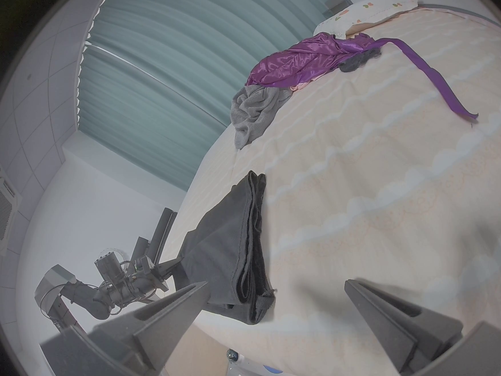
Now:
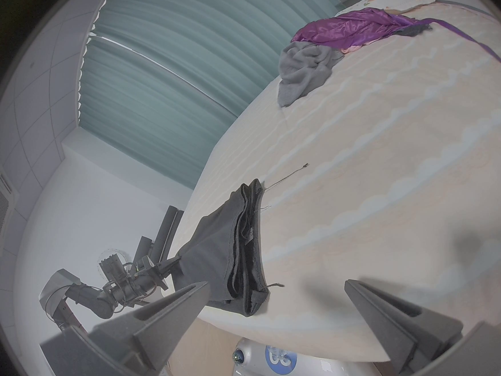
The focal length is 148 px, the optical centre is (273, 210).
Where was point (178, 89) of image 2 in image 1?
[170, 100]
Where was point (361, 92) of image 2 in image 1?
[265, 164]
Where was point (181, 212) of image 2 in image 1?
[175, 214]
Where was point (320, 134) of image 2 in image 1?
hidden
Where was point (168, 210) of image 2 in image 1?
[163, 212]
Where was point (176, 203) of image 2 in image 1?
[172, 205]
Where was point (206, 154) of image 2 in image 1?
[198, 160]
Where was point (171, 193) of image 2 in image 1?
[167, 195]
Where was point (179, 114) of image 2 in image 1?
[172, 123]
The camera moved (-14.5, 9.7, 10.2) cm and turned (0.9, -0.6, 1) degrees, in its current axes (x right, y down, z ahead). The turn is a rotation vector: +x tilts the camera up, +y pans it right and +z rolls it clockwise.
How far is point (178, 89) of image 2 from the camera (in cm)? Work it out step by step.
Match in image 1: (170, 100)
Lens distortion: too large to triangulate
Depth ≈ 114.0 cm
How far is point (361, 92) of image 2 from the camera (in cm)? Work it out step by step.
Match in image 1: (265, 164)
Lens distortion: too large to triangulate
Depth ≈ 16.6 cm
